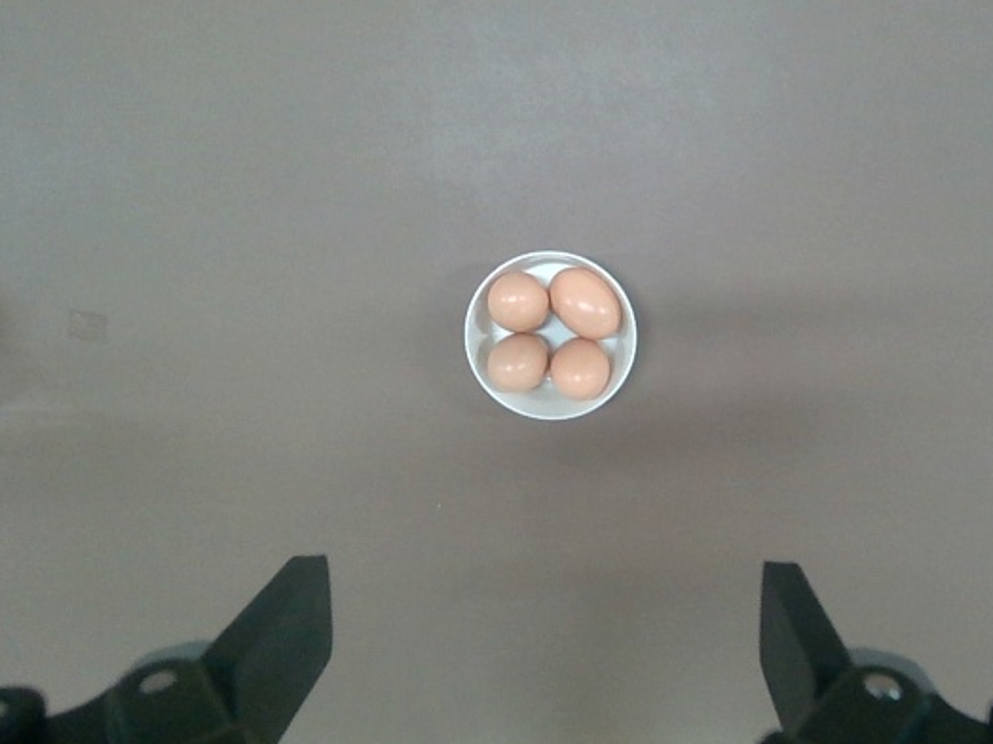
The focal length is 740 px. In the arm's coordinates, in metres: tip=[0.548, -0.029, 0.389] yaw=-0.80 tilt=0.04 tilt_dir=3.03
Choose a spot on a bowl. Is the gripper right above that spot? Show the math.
Bowl: at (543, 403)
Going straight down, the gripper lands at: (595, 328)
Offset right in the picture: about -0.037 m
Offset up in the picture: about -0.055 m
Picture right, in the arm's axes = (cos(yaw), sin(yaw)) = (cos(-0.80), sin(-0.80)) = (0.697, -0.717)
Picture up, in the arm's axes = (-sin(yaw), cos(yaw)) = (0.717, 0.697)
Move = offset right * picture right + offset up * picture up = -0.037 * (0.697, -0.717) + (-0.055) * (0.717, 0.697) = (-0.065, -0.012) m
Target = tip + move = (0.548, -0.029) + (-0.065, -0.012) = (0.483, -0.041) m
Length of the move = sqrt((-0.065)^2 + (-0.012)^2) = 0.066 m
Lined up (within 0.02 m)? 0.066 >= 0.02, so no
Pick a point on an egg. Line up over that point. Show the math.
Egg: at (585, 300)
Going straight down, the gripper lands at: (595, 328)
Offset right in the picture: about -0.007 m
Offset up in the picture: about 0.019 m
Picture right, in the arm's axes = (cos(yaw), sin(yaw)) = (cos(-0.80), sin(-0.80)) = (0.697, -0.717)
Picture up, in the arm's axes = (-sin(yaw), cos(yaw)) = (0.717, 0.697)
Move = offset right * picture right + offset up * picture up = -0.007 * (0.697, -0.717) + 0.019 * (0.717, 0.697) = (0.009, 0.018) m
Target = tip + move = (0.548, -0.029) + (0.009, 0.018) = (0.557, -0.011) m
Length of the move = sqrt(0.009^2 + 0.018^2) = 0.02012 m
Lined up before the move (within 0.02 m)? 0.02012 >= 0.02, so no
